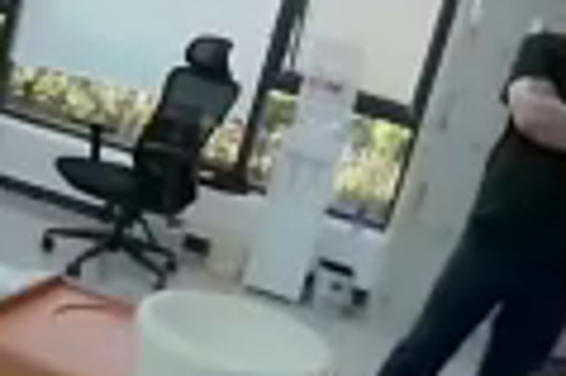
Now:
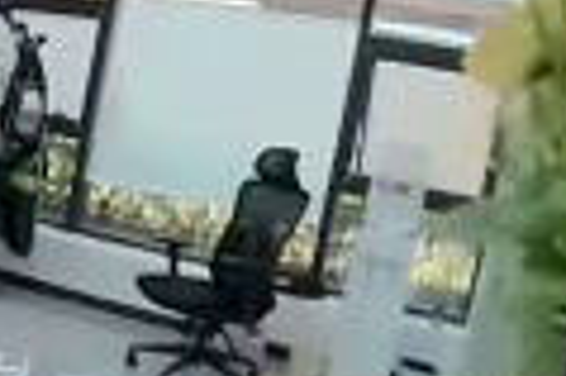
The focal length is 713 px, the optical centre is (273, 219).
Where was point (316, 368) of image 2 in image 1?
[234, 263]
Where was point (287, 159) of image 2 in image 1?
[219, 48]
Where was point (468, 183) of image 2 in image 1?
[400, 90]
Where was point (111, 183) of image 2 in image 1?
[37, 64]
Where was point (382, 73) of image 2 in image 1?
out of view
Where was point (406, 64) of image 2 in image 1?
out of view
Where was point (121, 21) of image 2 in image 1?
out of view
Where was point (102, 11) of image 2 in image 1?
out of view
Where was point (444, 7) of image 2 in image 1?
out of view
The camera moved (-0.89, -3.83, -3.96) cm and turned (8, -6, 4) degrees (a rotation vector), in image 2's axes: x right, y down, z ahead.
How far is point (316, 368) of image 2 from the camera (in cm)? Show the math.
Match in image 1: (234, 263)
Lens distortion: small
Corrected for the turn = (234, 263) rotated by (-8, 6, -4) degrees = (316, 365)
Parallax in y = 365 - 368 = -3 px, too small to triangulate
Estimated depth ~ 361.7 cm
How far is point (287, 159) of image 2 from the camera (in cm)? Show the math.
Match in image 1: (219, 48)
Lens distortion: small
Corrected for the turn = (219, 48) rotated by (-8, 6, -4) degrees = (286, 152)
Parallax in y = 152 - 159 = -7 px, too small to triangulate
Estimated depth ~ 338.6 cm
